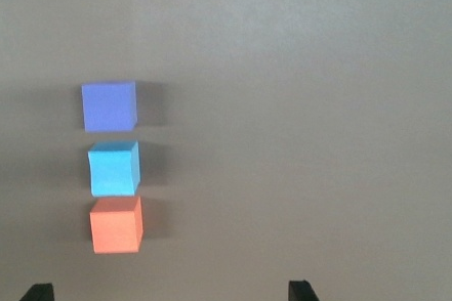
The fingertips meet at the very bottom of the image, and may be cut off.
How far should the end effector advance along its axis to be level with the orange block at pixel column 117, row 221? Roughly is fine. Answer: The orange block at pixel column 117, row 221 is 38 cm ahead.
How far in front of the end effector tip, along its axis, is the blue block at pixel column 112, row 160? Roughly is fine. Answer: Still 36 cm.
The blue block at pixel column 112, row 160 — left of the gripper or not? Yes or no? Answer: Yes.
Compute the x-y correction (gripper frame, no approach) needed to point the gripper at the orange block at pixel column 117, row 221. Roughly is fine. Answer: To center the orange block at pixel column 117, row 221 on the tool axis, the gripper moves 10 cm to the left and 9 cm down.
